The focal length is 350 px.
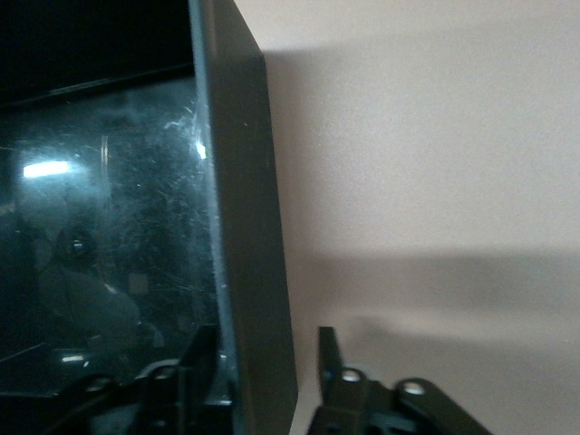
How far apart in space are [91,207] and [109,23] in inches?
5.05

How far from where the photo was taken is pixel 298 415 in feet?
0.715

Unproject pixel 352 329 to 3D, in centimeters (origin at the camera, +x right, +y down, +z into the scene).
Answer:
(3.6, 6.6, 20.9)

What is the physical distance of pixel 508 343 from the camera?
0.611 ft

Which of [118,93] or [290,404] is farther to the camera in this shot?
[118,93]

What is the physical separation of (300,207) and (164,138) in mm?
103

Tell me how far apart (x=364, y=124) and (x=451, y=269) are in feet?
0.314

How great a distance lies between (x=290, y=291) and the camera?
8.64 inches

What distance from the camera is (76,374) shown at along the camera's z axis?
0.859 ft

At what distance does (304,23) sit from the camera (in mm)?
211

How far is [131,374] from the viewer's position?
24.8 centimetres

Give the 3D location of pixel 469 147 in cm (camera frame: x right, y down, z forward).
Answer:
(9.7, -3.9, 19.0)

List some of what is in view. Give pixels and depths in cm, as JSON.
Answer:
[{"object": "wall", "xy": [362, 199], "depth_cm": 20.6}]

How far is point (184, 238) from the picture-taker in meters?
0.233

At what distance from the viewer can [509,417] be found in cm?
18.7

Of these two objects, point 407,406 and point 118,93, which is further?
point 118,93

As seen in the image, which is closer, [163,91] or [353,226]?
[353,226]

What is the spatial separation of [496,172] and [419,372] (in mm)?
120
